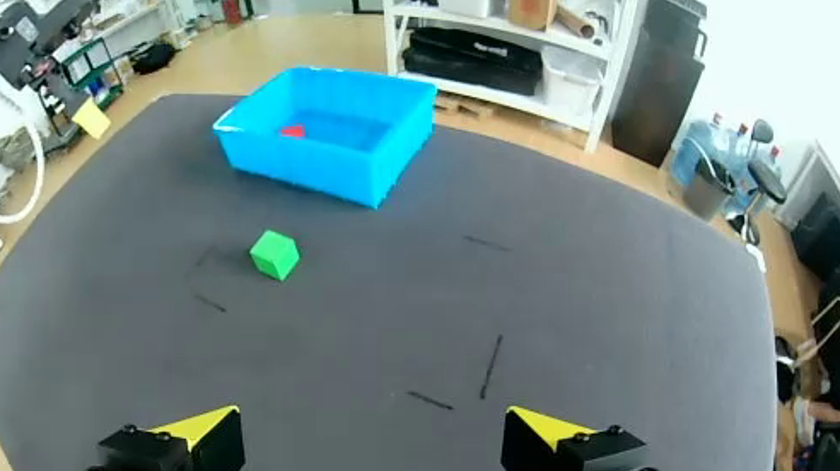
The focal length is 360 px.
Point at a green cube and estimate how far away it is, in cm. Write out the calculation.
Position in the image: (272, 253)
Edge pixels: (262, 274), (288, 235)
Span in pixels = √((288 - 262)² + (274 - 235)²) = 47 px
Real span ≈ 4.3 cm
Depth = focal length × real span / span in pixels = 360 × 4.3 / 47 = 32.9 cm
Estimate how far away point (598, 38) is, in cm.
106.2
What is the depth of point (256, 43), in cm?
246.5
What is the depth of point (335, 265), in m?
0.338
